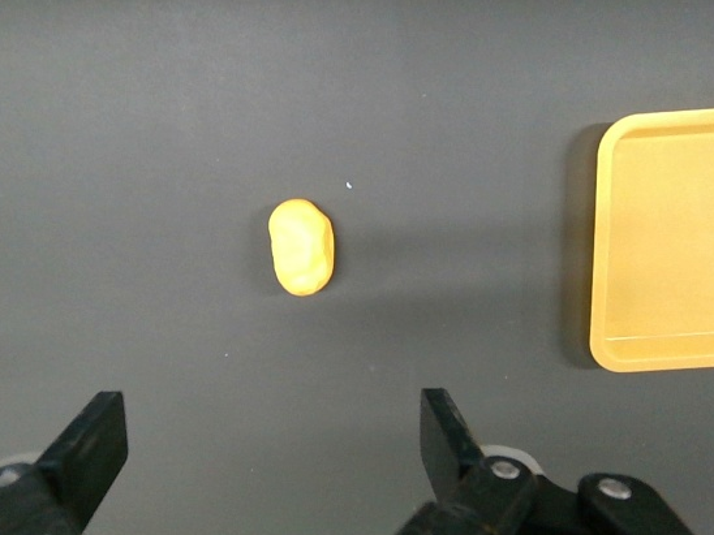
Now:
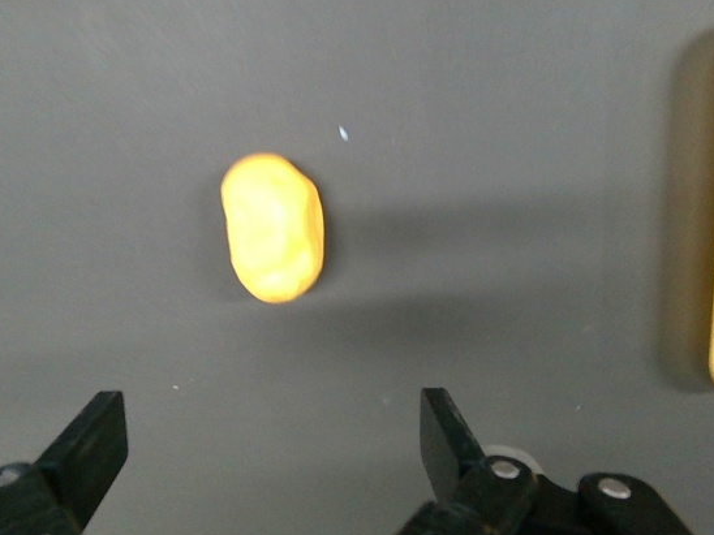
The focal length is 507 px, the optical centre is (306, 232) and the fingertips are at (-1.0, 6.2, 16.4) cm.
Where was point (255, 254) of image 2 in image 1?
[289, 264]
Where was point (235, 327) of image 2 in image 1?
[271, 313]
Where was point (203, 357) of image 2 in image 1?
[248, 333]
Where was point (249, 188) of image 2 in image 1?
[287, 221]
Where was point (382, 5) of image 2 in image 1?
[376, 103]
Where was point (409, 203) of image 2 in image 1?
[392, 232]
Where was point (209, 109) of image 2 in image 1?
[260, 167]
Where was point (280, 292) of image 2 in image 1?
[305, 288]
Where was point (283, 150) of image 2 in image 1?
[309, 195]
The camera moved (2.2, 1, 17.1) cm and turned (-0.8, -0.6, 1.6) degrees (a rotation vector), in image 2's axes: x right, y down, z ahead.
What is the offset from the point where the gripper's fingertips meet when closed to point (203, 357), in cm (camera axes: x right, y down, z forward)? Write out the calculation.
Same point in image 1: (248, 333)
Lens distortion: small
Corrected for the turn = (248, 333) rotated by (0.8, 0.6, -1.6) degrees = (256, 327)
Shift in x = 256 - 203 = 53 px
Pixels from centre = 256 - 306 = -50 px
Depth = (focal length * move right - pixels from centre * move ahead) / shift = (507 * 2.2 - (-50) * 17.1) / 53 = (1115.4 - (-855)) / 53 = 1970.4 / 53 = 37.2 cm
Right of the camera = (x - centre x) * depth / focal length = (203 - 306) * 37.2 / 507 = -7.6 cm
Down from the camera = (y - centre y) * depth / focal length = (357 - 232) * 37.2 / 507 = 9.2 cm
Offset = (right, down, depth) - fingertips = (-7.6, 9.2, 37.2) - (-1.0, 6.2, 16.4) = (-6.6, 3.0, 20.8) cm
Between the fingers? no
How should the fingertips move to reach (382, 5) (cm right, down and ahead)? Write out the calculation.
Same point in image 1: (376, 103)
Lens distortion: small
Corrected for the turn = (376, 103) rotated by (0.8, 0.6, -1.6) degrees = (378, 93)
Shift in y = 93 - 5 = 88 px
Pixels from centre = 93 - 232 = -139 px
Depth = (focal length * move down - pixels from centre * move ahead) / shift = (507 * 1 - (-139) * 17.1) / 88 = (507 - (-2376.9)) / 88 = 2883.9 / 88 = 32.8 cm
Right of the camera = (x - centre x) * depth / focal length = (382 - 306) * 32.8 / 507 = 4.9 cm
Down from the camera = (y - centre y) * depth / focal length = (5 - 232) * 32.8 / 507 = -14.7 cm
Offset = (right, down, depth) - fingertips = (4.9, -14.7, 32.8) - (-1.0, 6.2, 16.4) = (5.9, -20.9, 16.4) cm
Between the fingers? no
